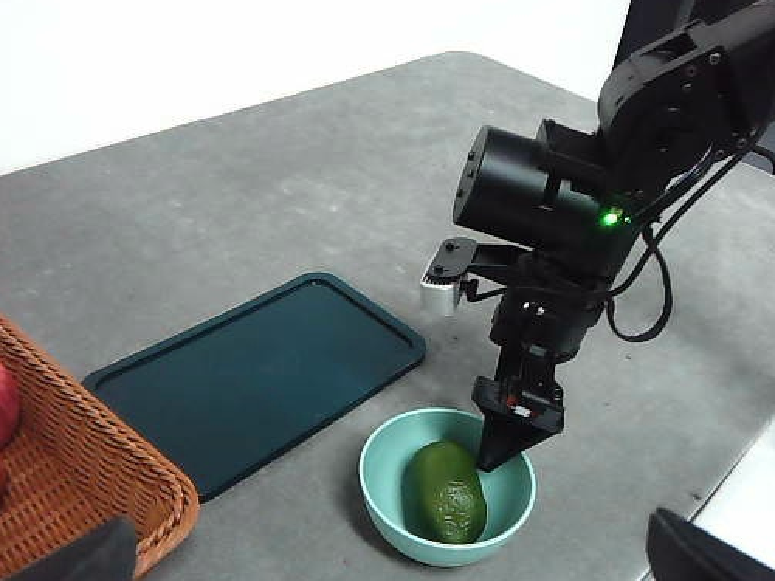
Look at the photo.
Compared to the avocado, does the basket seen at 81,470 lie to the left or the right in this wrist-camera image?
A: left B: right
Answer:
A
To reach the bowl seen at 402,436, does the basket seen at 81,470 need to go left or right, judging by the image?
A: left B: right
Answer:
B
